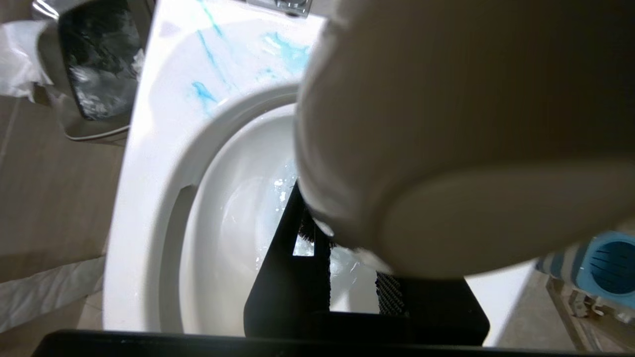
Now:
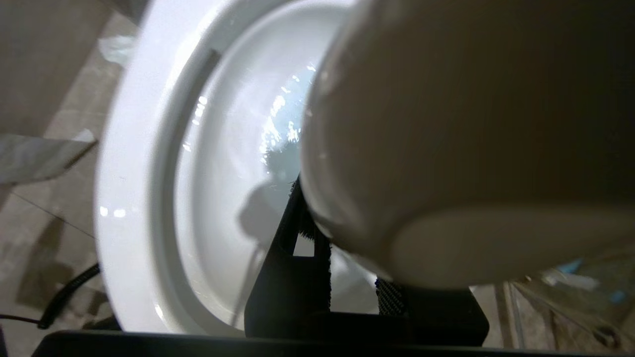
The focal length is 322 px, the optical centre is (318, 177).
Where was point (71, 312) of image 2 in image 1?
out of view
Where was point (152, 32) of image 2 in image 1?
[126, 193]
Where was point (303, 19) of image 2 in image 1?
[262, 132]
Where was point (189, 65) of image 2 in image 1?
[161, 211]
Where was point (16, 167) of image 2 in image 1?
[75, 291]
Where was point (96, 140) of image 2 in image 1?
hidden
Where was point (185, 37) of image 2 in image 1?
[152, 191]
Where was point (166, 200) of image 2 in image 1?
[170, 324]
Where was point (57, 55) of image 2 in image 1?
[100, 184]
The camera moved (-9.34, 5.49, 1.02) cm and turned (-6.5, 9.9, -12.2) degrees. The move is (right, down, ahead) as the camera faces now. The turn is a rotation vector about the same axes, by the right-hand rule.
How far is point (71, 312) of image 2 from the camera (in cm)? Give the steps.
Match in image 1: out of view, so can't triangulate
Estimated depth ≈ 71.3 cm
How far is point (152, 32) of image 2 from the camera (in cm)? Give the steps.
Match in image 1: (126, 193)
Lens distortion: small
Without the rotation = (126, 193) rotated by (6.5, -9.9, 12.2) degrees = (44, 103)
Shift in x = 44 - 152 = -108 px
Pixels from centre = 44 - 318 = -274 px
Depth = (focal length · move right - pixels from centre · move ahead) / shift = (322 · (-9.34) - (-274) · 1.02) / (-108) = (-3007.48 - (-279.48)) / (-108) = -2728 / (-108) = 25.3 cm
